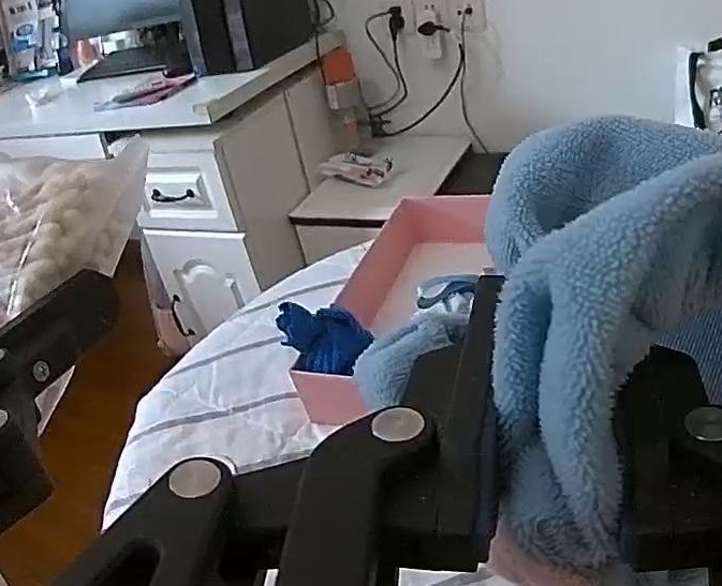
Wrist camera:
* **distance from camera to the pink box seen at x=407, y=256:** 601 mm
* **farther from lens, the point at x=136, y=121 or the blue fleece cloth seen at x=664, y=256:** the point at x=136, y=121
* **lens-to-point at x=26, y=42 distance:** 2141 mm
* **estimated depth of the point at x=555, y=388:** 81 mm
